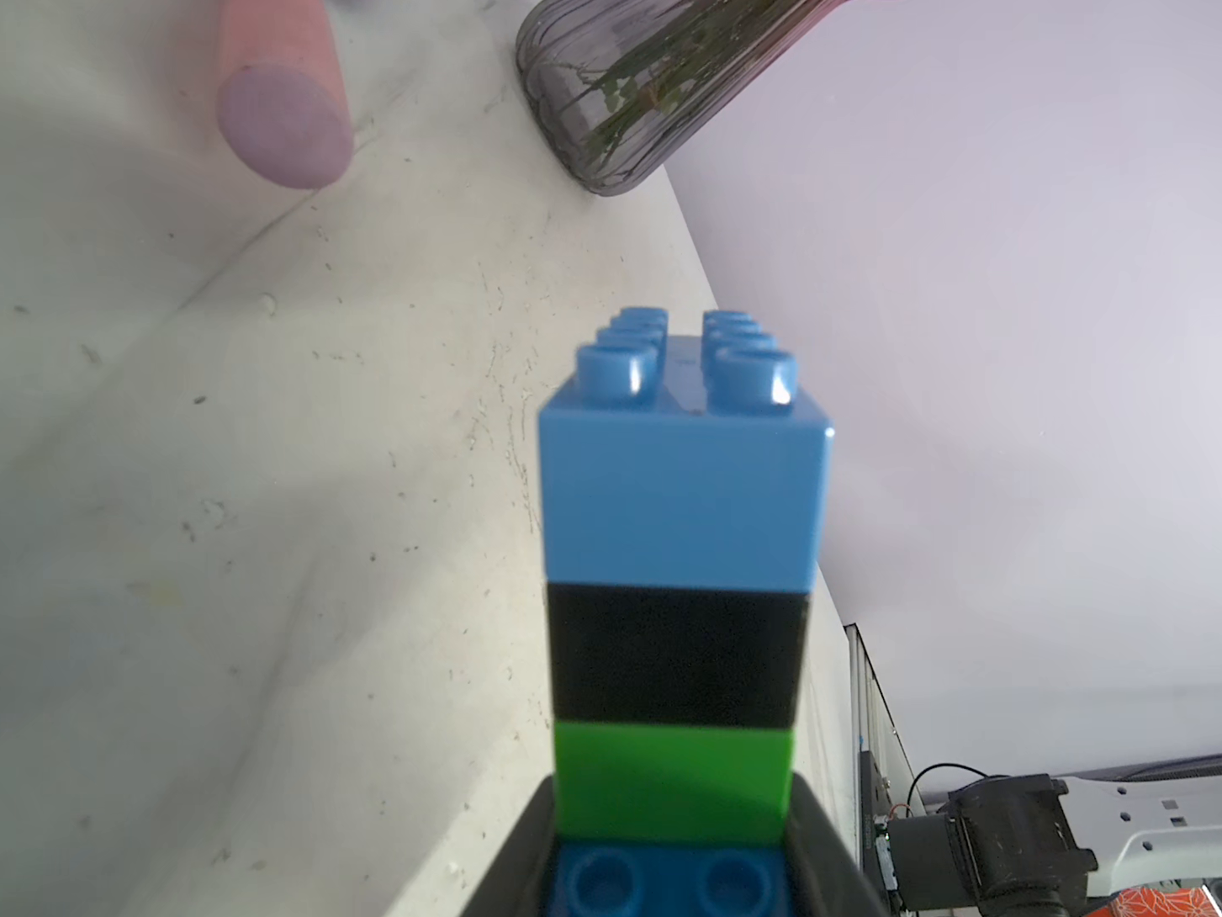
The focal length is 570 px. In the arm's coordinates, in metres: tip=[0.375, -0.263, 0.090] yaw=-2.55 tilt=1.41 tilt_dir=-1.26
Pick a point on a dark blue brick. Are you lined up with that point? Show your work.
Dark blue brick: at (668, 912)
Where the gripper would land, going straight down: (385, 865)
Offset right in the image ≈ -0.014 m, ignoring height (the point only appears right of the landing spot because of the viewpoint)
Offset up in the image ≈ -0.017 m
Image right, in the arm's axes = (cos(yaw), sin(yaw)) = (cos(-2.55), sin(-2.55)) = (-0.830, -0.558)
Image up, in the arm's axes = (-sin(yaw), cos(yaw)) = (0.558, -0.830)
Move = offset right × image right + offset up × image up = -0.014 × (-0.830, -0.558) + (-0.017) × (0.558, -0.830) = (0.002, 0.022) m
Target = tip + move = (0.375, -0.263) + (0.002, 0.022) = (0.377, -0.241) m
Distance to move = √(0.002² + 0.022²) = 0.022 m
Lined up (within 0.02 m)? 0.022 ≥ 0.02, so no
